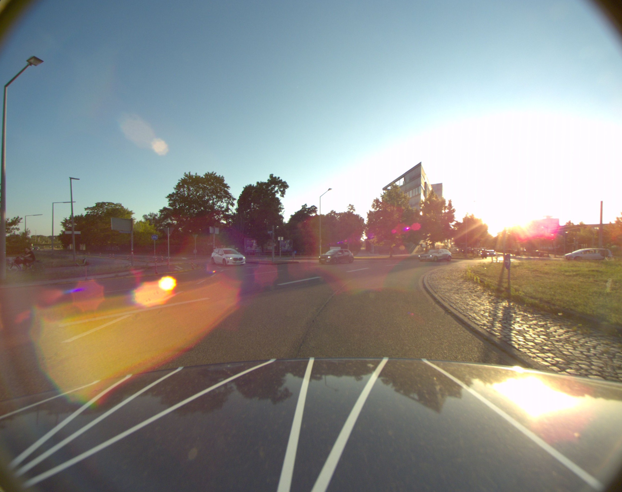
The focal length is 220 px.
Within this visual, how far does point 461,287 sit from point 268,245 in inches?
1533

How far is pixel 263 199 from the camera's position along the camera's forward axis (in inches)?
1561

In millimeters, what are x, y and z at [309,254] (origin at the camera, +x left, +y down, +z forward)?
(426, 1161, 41474)

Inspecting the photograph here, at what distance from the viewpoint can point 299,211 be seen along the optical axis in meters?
71.2

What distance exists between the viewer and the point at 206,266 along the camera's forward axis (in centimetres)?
1975

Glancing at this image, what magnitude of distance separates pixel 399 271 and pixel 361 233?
21.3 m

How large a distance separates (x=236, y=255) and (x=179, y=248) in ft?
117

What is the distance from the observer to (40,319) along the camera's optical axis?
5.44 meters

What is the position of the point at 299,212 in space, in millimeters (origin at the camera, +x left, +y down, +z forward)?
(4274, -11837, 71356)

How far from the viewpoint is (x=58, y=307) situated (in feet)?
21.6

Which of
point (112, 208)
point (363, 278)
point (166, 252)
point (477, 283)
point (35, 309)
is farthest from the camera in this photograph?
point (112, 208)

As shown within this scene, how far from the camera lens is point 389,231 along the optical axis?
35.5 metres

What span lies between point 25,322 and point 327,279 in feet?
32.0

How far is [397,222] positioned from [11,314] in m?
36.6

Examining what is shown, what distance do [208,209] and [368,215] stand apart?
44.5 m

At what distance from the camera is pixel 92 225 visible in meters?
64.2

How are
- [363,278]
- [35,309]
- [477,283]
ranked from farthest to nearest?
1. [363,278]
2. [477,283]
3. [35,309]

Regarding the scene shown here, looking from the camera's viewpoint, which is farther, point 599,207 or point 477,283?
point 599,207

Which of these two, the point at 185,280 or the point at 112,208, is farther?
the point at 112,208

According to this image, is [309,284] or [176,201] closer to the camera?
[309,284]

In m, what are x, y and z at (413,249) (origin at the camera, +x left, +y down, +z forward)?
(-29.09, 0.27, 62.56)

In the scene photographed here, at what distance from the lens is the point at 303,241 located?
166ft

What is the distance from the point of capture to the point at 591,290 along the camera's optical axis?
663cm
